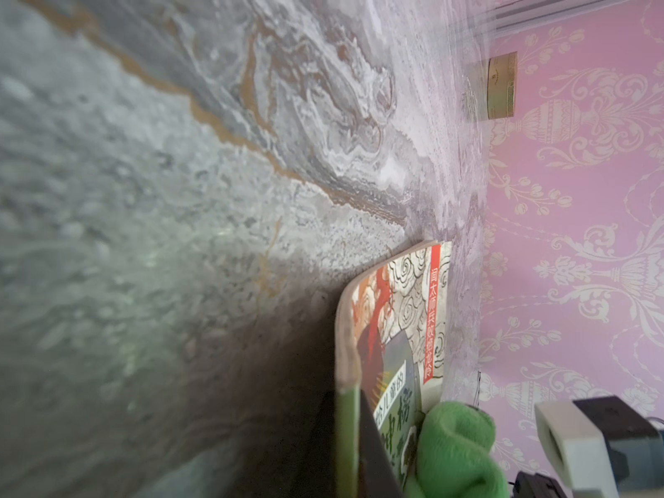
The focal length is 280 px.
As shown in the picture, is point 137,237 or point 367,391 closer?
point 137,237

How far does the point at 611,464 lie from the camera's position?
0.440 ft

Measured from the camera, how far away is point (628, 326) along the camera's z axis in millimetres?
500

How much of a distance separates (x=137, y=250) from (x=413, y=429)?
0.198 meters

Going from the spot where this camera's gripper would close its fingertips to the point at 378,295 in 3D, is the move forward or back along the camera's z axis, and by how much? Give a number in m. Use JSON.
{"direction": "forward", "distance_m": 0.033}

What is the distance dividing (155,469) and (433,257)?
0.178m

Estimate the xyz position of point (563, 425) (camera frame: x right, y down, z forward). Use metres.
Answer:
(0.129, 0.092, 0.149)

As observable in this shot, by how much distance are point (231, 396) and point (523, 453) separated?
821mm

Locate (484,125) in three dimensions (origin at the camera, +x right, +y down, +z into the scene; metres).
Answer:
(0.265, -0.201, 0.466)

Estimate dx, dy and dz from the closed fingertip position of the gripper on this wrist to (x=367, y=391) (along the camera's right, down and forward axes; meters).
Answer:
(0.011, 0.011, 0.031)

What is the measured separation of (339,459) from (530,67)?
75.3 cm

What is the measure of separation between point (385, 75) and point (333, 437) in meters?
0.137

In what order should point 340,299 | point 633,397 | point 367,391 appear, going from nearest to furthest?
point 340,299 < point 367,391 < point 633,397

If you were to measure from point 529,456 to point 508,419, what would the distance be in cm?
8.0

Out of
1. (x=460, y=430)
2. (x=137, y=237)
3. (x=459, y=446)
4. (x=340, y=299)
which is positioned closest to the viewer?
(x=137, y=237)

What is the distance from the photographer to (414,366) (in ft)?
0.621

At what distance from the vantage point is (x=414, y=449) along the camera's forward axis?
0.189 metres

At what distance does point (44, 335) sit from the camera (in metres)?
0.042

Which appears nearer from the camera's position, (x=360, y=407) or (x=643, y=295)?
(x=360, y=407)

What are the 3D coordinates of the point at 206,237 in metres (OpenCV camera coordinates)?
(-0.027, -0.002, 0.062)

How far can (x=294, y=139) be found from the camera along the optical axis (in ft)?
0.269

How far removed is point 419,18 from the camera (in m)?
0.163

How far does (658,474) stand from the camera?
13.0 cm

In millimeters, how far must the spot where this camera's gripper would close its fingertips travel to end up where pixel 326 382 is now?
11

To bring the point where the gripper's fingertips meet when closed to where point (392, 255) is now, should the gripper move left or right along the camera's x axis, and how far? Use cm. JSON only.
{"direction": "right", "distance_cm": 2.8}

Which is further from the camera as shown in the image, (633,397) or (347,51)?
(633,397)

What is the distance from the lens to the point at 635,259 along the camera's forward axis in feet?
1.598
